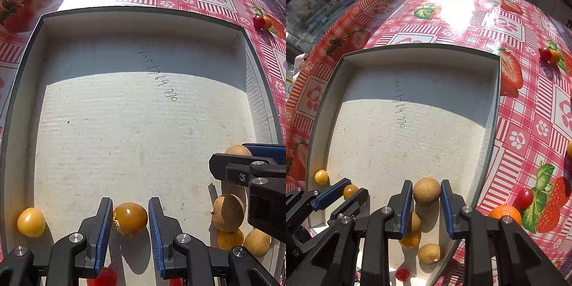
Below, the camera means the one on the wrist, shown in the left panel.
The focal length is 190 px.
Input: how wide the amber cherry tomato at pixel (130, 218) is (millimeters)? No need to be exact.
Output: 21 millimetres
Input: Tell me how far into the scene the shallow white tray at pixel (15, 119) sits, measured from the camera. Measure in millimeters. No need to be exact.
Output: 113 millimetres
